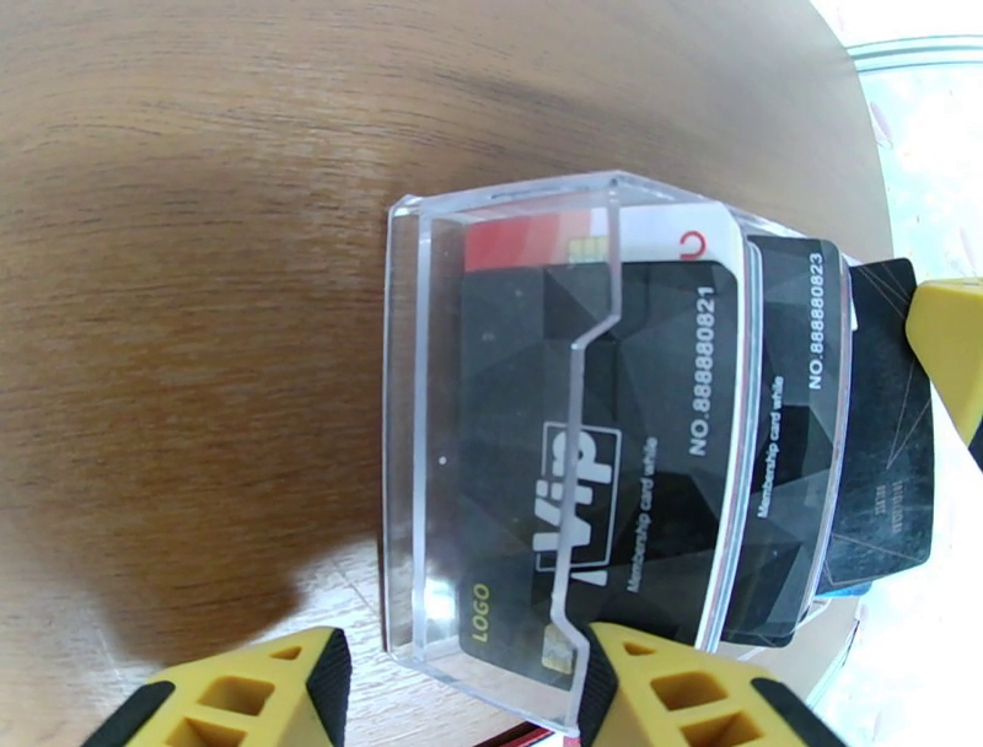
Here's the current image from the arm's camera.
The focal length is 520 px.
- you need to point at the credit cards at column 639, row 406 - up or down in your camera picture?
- up
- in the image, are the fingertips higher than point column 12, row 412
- no
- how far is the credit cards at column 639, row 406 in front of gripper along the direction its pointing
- 0.8 cm
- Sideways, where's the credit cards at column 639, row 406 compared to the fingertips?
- 2.3 cm to the right
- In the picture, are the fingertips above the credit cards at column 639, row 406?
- no
